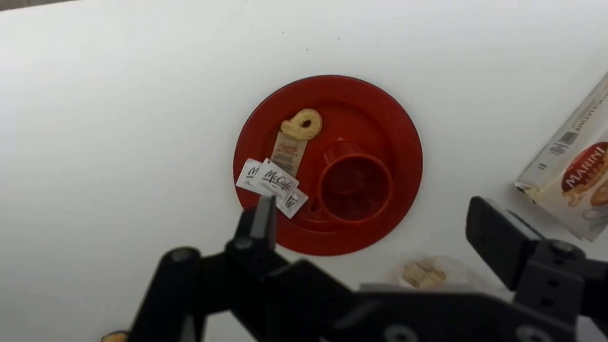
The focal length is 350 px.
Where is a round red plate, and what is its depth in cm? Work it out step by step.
Position in the image: (403, 143)
Edge pixels: (264, 99), (394, 229)
Size in the image = sqrt((394 - 264)**2 + (229 - 99)**2) = 184 px
Actual size ~ 26.1 cm
Distance from the camera = focal length * actual size / size in the image = 350 * 26.1 / 184 = 49.6 cm
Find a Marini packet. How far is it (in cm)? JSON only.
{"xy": [587, 190], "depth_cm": 43.9}
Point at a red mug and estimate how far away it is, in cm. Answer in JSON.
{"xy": [356, 190], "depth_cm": 49.2}
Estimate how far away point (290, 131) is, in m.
0.457
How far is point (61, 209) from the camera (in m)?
0.511
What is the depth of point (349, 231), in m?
0.512
